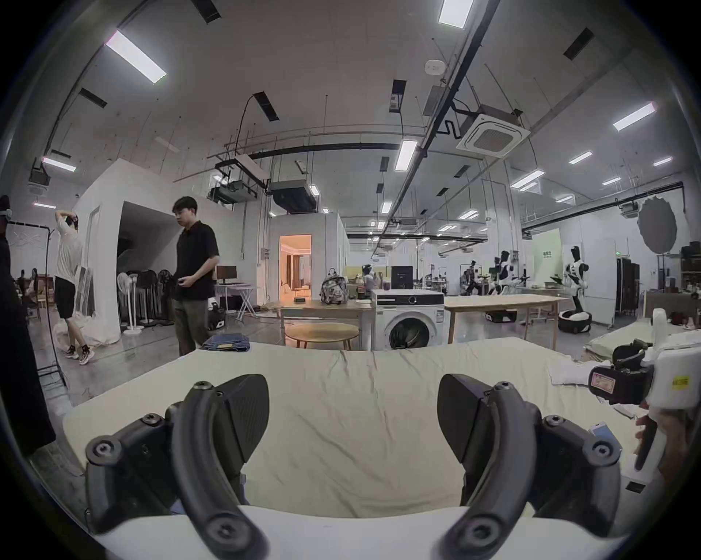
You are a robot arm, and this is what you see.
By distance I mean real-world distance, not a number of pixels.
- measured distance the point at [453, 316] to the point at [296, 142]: 637cm
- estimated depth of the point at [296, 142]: 536cm
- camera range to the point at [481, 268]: 636cm
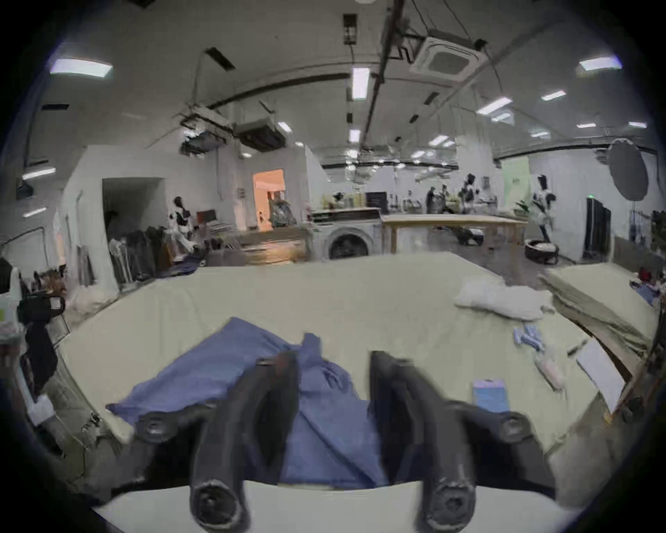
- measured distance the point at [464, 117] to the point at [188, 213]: 839cm
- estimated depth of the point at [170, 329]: 51cm
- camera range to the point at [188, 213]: 329cm
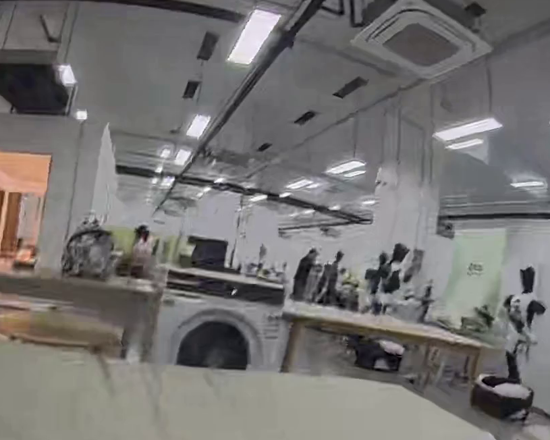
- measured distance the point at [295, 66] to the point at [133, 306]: 753cm
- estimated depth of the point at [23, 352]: 85cm
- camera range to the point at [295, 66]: 816cm
